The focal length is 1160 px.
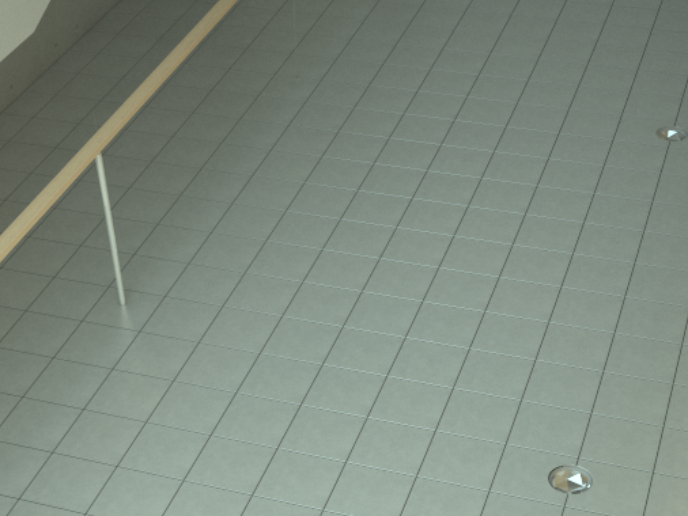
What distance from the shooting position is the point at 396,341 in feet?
19.3

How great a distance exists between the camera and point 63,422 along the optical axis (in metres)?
5.37

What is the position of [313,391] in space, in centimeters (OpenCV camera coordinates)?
(-14, 60, 555)

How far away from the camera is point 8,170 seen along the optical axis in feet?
24.3

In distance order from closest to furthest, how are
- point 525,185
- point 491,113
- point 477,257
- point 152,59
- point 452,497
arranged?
1. point 452,497
2. point 477,257
3. point 525,185
4. point 491,113
5. point 152,59

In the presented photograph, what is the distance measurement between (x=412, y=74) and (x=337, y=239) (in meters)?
2.05

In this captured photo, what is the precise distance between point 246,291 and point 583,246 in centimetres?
182

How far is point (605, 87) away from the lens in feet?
26.8

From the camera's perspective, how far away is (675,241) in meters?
6.62

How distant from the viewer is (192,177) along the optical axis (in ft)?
23.9

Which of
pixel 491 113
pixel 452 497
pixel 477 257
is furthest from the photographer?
pixel 491 113

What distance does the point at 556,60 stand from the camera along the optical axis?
27.9 ft

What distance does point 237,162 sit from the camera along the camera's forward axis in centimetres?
744

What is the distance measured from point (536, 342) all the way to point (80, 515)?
2.39 meters

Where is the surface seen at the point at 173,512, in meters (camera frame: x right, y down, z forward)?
(-0.72, 1.04, 4.85)

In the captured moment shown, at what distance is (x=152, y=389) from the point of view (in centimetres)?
558

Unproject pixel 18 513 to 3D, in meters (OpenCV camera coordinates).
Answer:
(-1.40, 1.04, 4.85)

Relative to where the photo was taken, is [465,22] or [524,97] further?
[465,22]

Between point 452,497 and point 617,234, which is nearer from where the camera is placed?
point 452,497

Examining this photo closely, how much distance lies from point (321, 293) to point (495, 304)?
89 cm

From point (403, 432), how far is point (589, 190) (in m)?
2.38

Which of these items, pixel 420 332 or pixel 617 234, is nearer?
pixel 420 332

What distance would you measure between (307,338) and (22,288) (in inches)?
62.8
